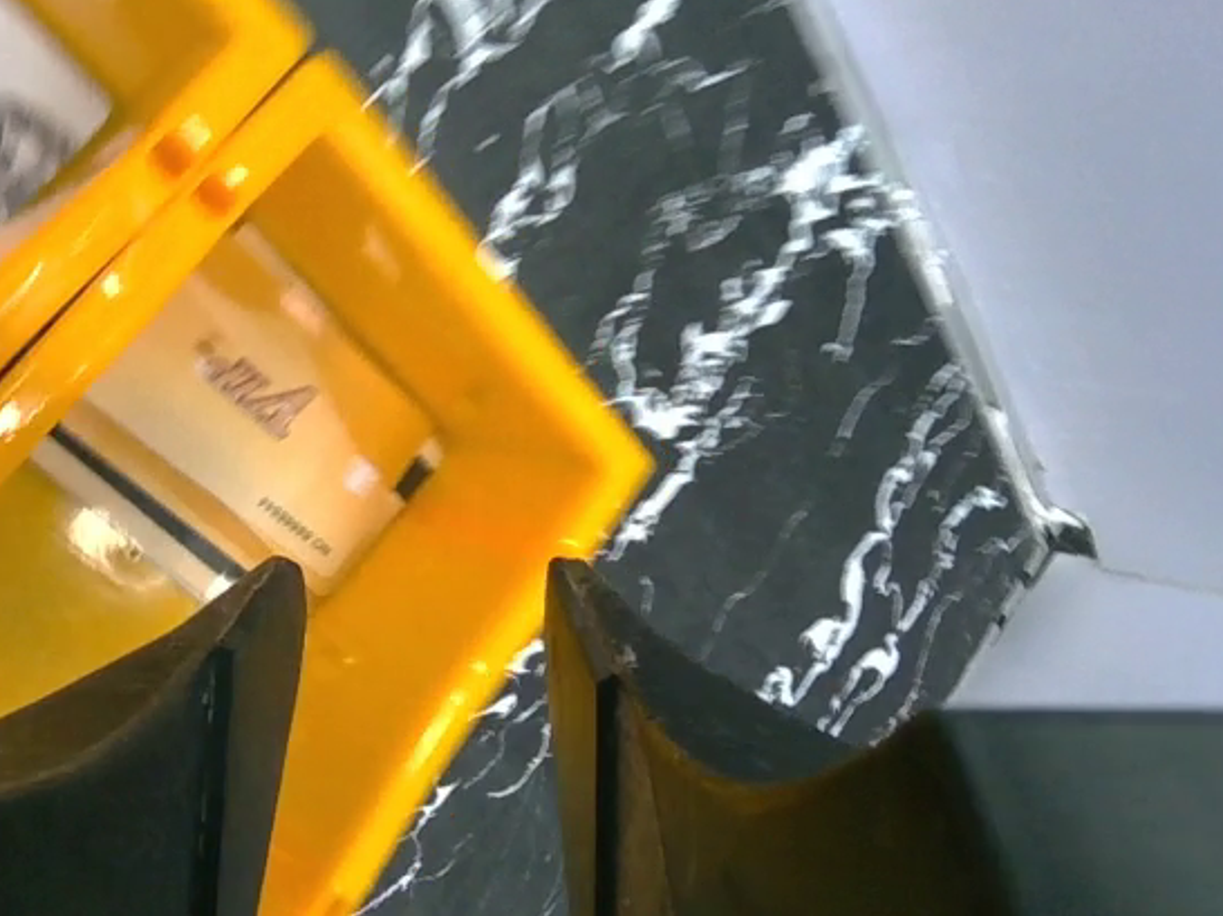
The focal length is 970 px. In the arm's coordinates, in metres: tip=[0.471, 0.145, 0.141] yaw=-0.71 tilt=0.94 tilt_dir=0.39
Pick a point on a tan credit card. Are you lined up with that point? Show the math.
Tan credit card: at (247, 419)
Where the gripper would land if lowered vertically: (194, 509)
Gap right in the picture ~ 0.014 m
Gap up in the picture ~ 0.022 m
Picture right, in the arm's axes = (cos(yaw), sin(yaw)) = (cos(-0.71), sin(-0.71)) = (0.758, -0.652)
Picture up, in the arm's axes = (-sin(yaw), cos(yaw)) = (0.652, 0.758)
Move = gap right * picture right + gap up * picture up = 0.014 * (0.758, -0.652) + 0.022 * (0.652, 0.758) = (0.025, 0.008) m
New position = tip + move = (0.471, 0.145) + (0.025, 0.008) = (0.496, 0.153) m
Length of the move = sqrt(0.025**2 + 0.008**2) = 0.026 m
Lined up (within 0.02 m)? 0.026 >= 0.02, so no
